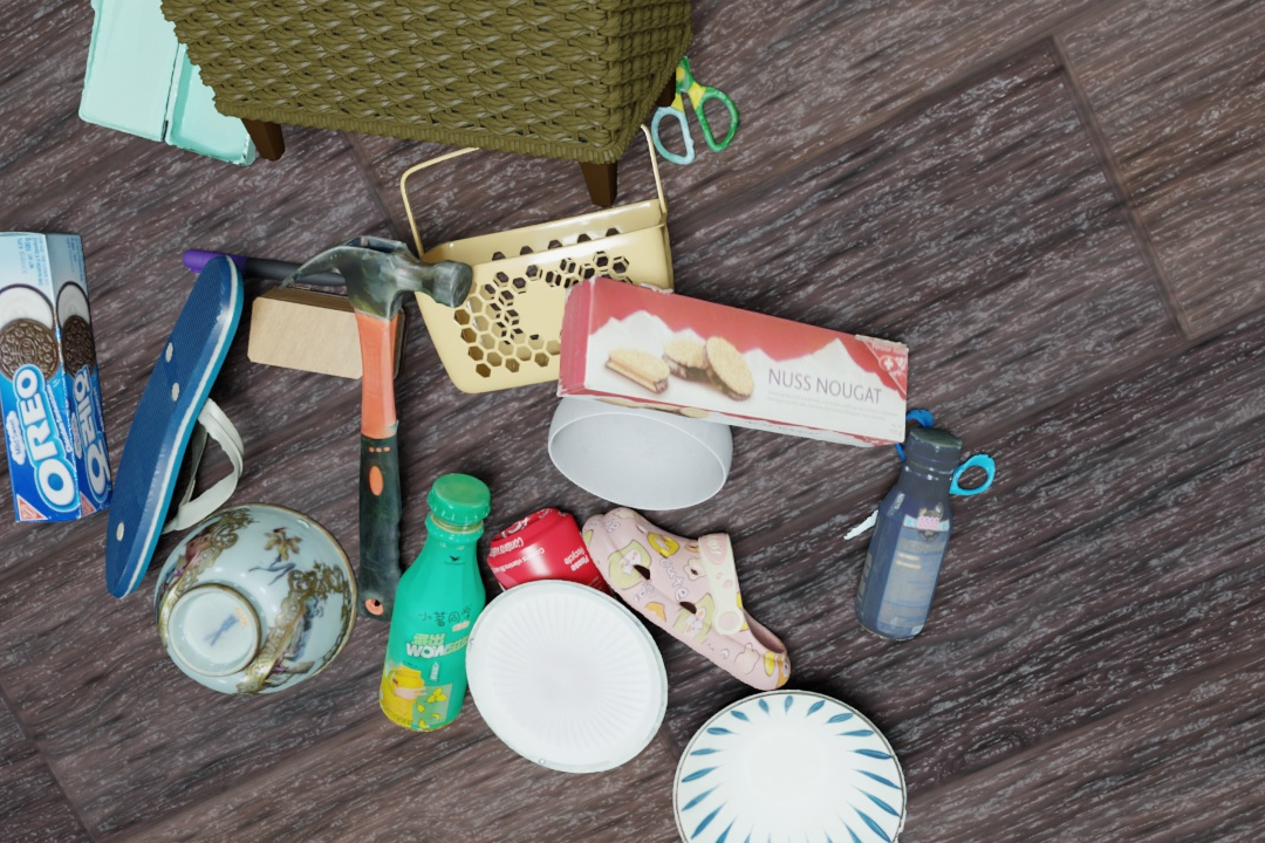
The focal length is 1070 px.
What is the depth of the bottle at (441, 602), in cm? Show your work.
Edge pixels: (469, 474), (412, 730)
Physical size ≈ 20.1 cm
Apparent size = √((469 − 412)² + (730 − 474)²) = 262 px
Distance from the camera = focal length × physical size / apparent size = 1070 × 20.1 / 262 = 82.1 cm
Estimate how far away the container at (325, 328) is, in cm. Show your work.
Edge pixels: (249, 321), (401, 346)
Physical size ≈ 11.8 cm
Apparent size = √((401 − 249)² + (346 − 321)²) = 154 px
Distance from the camera = focal length × physical size / apparent size = 1070 × 11.8 / 154 = 82.0 cm
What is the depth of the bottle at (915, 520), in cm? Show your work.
Edge pixels: (938, 428), (883, 637)
Physical size ≈ 16.3 cm
Apparent size = √((938 − 883)² + (637 − 428)²) = 216 px
Distance from the camera = focal length × physical size / apparent size = 1070 × 16.3 / 216 = 80.7 cm
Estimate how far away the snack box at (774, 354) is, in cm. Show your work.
Edge pixels: (560, 332), (907, 394)
Physical size ≈ 24.2 cm
Apparent size = √((907 − 560)² + (394 − 332)²) = 352 px
Distance from the camera = focal length × physical size / apparent size = 1070 × 24.2 / 352 = 73.6 cm
